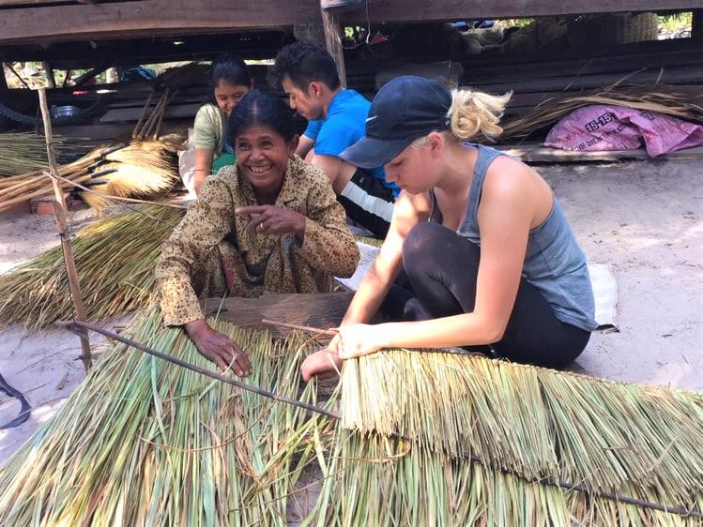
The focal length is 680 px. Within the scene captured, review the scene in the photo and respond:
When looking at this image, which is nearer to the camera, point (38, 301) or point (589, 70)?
point (38, 301)

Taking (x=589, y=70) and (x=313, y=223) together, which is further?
(x=589, y=70)

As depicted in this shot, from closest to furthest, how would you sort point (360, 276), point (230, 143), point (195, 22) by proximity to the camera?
1. point (230, 143)
2. point (360, 276)
3. point (195, 22)

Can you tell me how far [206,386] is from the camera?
1937 mm

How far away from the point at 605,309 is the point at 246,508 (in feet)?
5.70

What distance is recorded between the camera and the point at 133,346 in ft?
6.45

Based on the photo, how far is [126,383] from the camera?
6.38ft

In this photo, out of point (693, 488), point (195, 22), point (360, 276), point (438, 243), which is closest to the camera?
point (693, 488)

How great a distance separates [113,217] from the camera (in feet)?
12.8

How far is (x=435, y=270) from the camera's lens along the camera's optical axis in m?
2.09

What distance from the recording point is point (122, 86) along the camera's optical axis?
262 inches

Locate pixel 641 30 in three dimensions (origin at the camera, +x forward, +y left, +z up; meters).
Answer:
(6.89, -2.93, 2.36)

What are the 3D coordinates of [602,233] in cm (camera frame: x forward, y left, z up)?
(389, -143, 17)

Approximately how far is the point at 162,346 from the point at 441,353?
85 cm

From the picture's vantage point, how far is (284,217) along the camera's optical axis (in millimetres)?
2225

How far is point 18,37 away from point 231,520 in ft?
14.8

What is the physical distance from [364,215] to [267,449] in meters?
1.82

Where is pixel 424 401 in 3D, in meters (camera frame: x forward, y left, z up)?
(1.70, -0.18, -0.35)

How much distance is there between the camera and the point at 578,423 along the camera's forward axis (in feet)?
5.54

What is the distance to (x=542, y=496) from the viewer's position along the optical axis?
1.57 meters

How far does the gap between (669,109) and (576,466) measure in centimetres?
407

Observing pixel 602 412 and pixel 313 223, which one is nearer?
pixel 602 412

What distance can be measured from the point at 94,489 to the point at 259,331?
75cm
